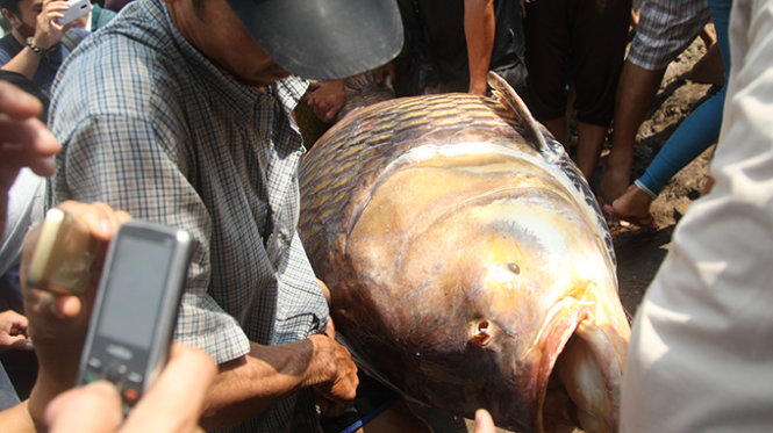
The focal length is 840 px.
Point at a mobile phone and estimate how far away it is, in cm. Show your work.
Location: (136, 308)
Endpoints: (124, 412), (159, 224)
Size in the image = sqrt((159 - 124)^2 + (412 - 224)^2) = 191 px
Real size ≈ 9.8 cm
Distance from the camera = focal length * real size / size in the image = 840 * 9.8 / 191 = 43.1 cm
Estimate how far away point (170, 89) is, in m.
0.558
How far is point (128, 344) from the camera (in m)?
0.432
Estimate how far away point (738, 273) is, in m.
0.459
